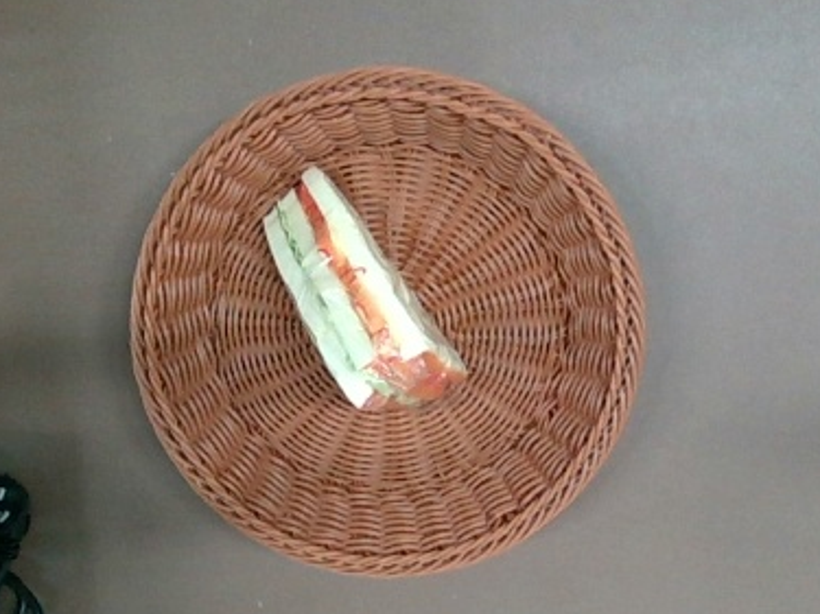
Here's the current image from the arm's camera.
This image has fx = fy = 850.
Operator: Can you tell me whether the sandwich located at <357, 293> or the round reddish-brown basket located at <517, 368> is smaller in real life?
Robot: The sandwich.
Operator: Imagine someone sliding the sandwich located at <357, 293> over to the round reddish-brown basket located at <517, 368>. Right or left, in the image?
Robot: Right.
